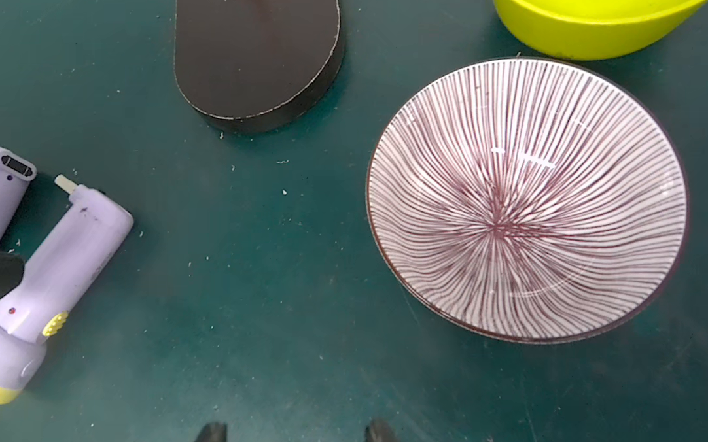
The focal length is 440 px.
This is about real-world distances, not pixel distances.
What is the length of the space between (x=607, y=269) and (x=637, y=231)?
0.018 m

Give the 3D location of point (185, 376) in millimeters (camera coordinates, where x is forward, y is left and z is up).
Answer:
(238, 95, -81)

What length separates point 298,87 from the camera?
27.1 cm

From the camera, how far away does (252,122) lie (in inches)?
10.78

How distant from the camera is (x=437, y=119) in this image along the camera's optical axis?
216mm

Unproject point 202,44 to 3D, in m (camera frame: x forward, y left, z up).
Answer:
(0.295, 0.108, 0.117)

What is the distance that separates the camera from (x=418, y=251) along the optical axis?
21.2 cm

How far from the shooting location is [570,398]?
8.42 inches

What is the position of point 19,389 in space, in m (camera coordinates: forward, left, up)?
(0.233, 0.194, -0.091)

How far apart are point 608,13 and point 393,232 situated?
0.180 meters

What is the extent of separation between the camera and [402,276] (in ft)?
0.608

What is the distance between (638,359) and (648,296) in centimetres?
6.4

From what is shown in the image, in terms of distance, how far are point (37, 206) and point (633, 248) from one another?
0.356 meters

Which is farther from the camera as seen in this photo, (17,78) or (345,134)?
(17,78)

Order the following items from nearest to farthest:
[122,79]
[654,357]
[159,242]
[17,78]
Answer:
[654,357]
[159,242]
[122,79]
[17,78]

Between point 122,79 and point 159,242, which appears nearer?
point 159,242

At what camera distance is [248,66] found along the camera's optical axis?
11.15 inches

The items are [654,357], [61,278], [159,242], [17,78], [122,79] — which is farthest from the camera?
[17,78]

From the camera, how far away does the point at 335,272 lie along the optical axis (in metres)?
0.247

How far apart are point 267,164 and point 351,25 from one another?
110 millimetres

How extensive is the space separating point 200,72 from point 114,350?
17.6 centimetres

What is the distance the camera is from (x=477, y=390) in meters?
0.219

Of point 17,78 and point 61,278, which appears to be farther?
point 17,78
